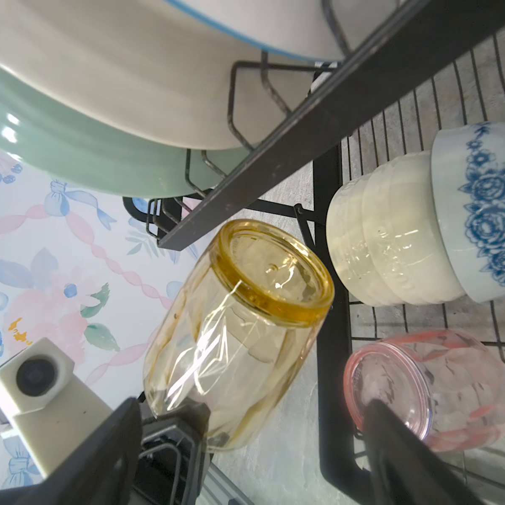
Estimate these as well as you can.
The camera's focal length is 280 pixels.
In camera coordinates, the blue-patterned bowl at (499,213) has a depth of 150mm.
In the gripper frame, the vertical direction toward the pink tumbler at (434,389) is down.
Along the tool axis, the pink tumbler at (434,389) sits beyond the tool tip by 55mm.
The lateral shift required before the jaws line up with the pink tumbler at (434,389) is 113mm right.
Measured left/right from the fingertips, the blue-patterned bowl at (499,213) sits 134mm right.
